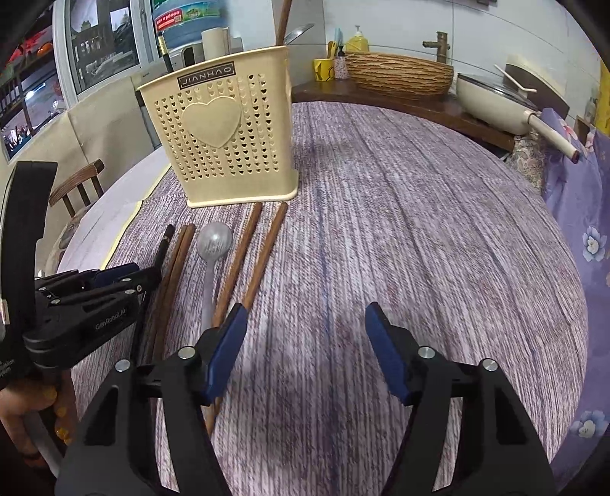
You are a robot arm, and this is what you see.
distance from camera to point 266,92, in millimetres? 157 millimetres.
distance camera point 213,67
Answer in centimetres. 13.5 centimetres.
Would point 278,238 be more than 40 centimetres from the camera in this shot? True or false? False.
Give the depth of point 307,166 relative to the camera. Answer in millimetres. 287 millimetres.
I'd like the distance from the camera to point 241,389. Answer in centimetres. 12.2 centimetres.
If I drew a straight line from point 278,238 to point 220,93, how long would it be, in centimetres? 13.8 centimetres.
